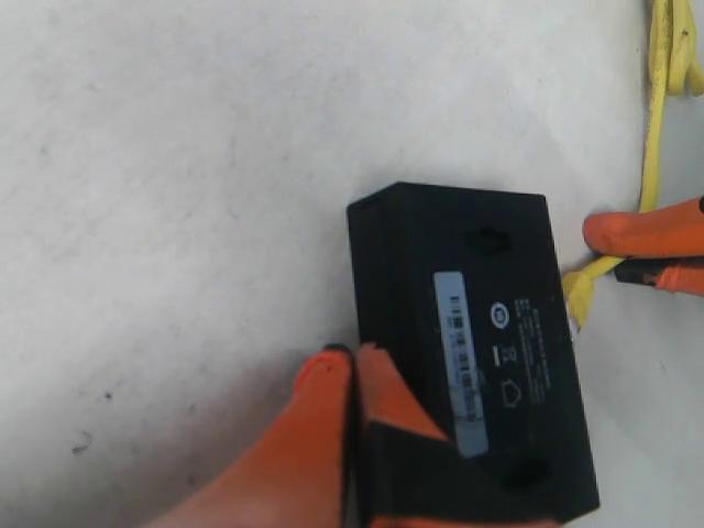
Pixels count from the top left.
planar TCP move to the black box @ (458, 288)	2.2 centimetres to the right; 2.1 centimetres up
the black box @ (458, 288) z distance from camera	11.7 centimetres
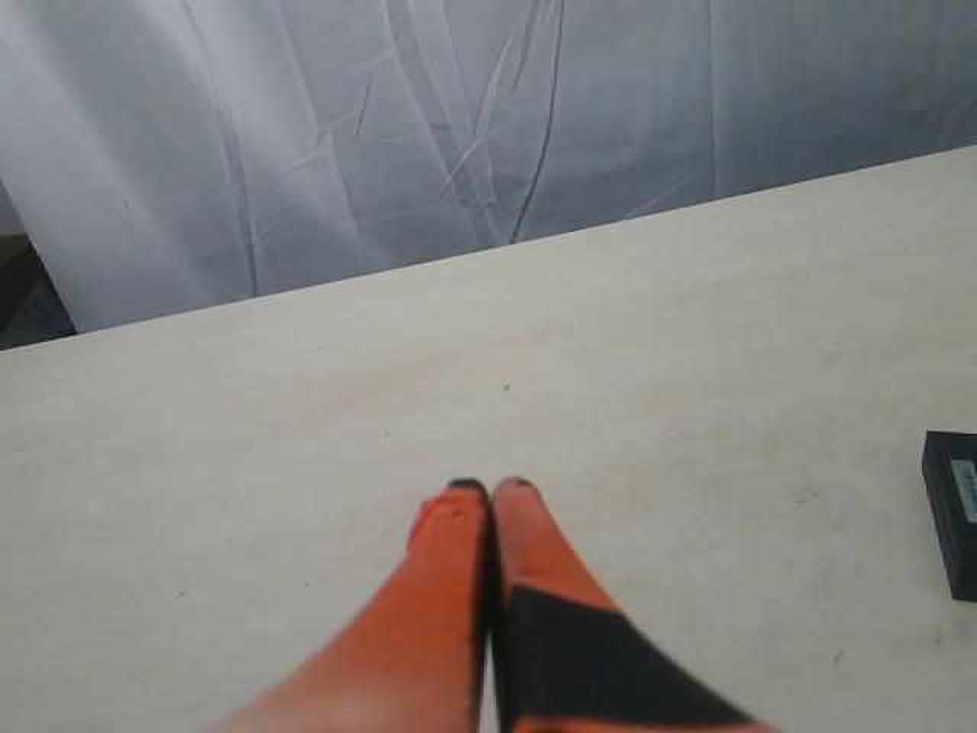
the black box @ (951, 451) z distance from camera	34.9 centimetres
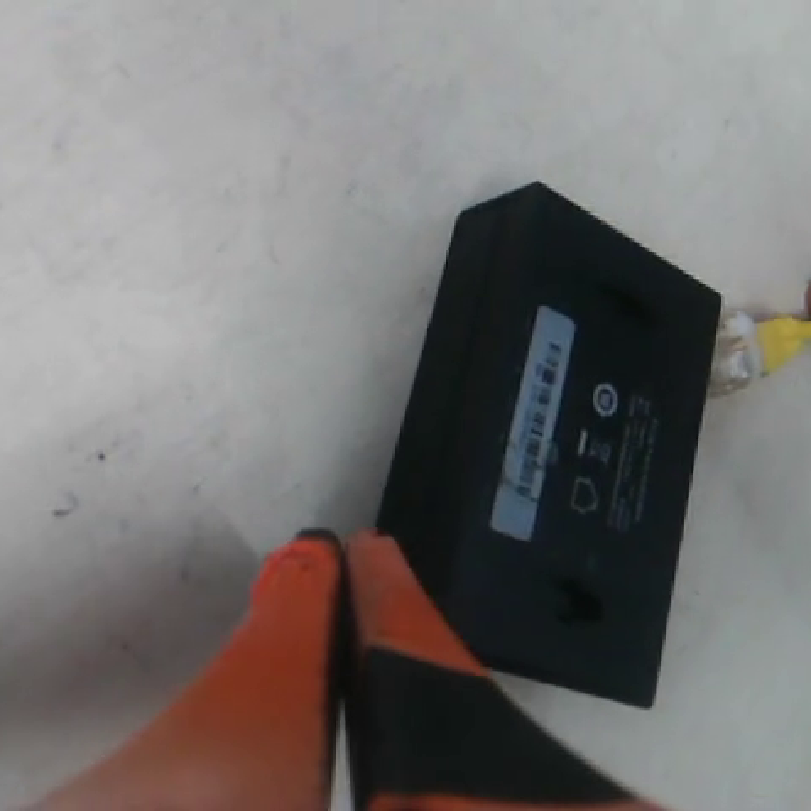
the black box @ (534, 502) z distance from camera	13.3 centimetres
